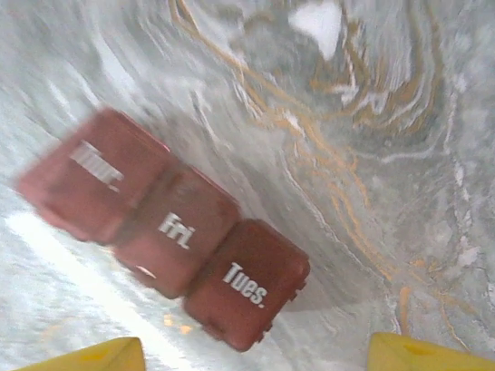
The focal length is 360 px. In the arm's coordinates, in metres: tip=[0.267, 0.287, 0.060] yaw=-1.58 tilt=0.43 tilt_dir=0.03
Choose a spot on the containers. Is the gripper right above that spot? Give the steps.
Containers: pixel (169, 226)
Going straight down, the gripper lands at: (257, 325)
Error right in the picture ≈ -0.027 m
Error up in the picture ≈ 0.034 m
Picture right, in the arm's axes = (cos(yaw), sin(yaw)) = (cos(-1.58), sin(-1.58)) = (-0.009, -1.000)
Picture up, in the arm's axes = (-sin(yaw), cos(yaw)) = (1.000, -0.009)
Move = error right × picture right + error up × picture up = -0.027 × (-0.009, -1.000) + 0.034 × (1.000, -0.009) = (0.034, 0.027) m
Target = tip + move = (0.267, 0.287) + (0.034, 0.027) = (0.301, 0.314) m
Length of the move = √(0.034² + 0.027²) = 0.043 m
Lined up (within 0.02 m)? 0.043 ≥ 0.02, so no
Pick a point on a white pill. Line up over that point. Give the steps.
White pill: pixel (318, 24)
Going straight down, the gripper lands at: (257, 325)
Error right in the picture ≈ 0.025 m
Error up in the picture ≈ 0.107 m
Picture right, in the arm's axes = (cos(yaw), sin(yaw)) = (cos(-1.58), sin(-1.58)) = (-0.009, -1.000)
Picture up, in the arm's axes = (-sin(yaw), cos(yaw)) = (1.000, -0.009)
Move = error right × picture right + error up × picture up = 0.025 × (-0.009, -1.000) + 0.107 × (1.000, -0.009) = (0.107, -0.026) m
Target = tip + move = (0.267, 0.287) + (0.107, -0.026) = (0.374, 0.261) m
Length of the move = √(0.107² + (-0.026)²) = 0.110 m
Lined up before the move (within 0.02 m)? 0.110 ≥ 0.02, so no
